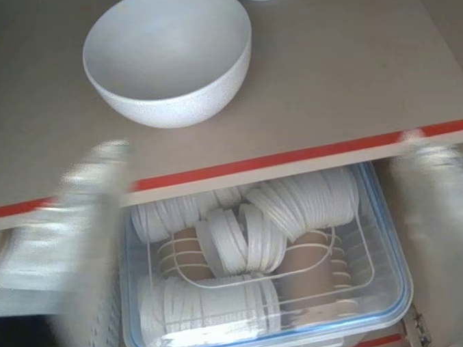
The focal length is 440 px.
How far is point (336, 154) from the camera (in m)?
0.308
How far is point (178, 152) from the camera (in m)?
0.325
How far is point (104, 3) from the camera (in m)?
0.435
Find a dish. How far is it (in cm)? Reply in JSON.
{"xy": [167, 53], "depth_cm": 34.5}
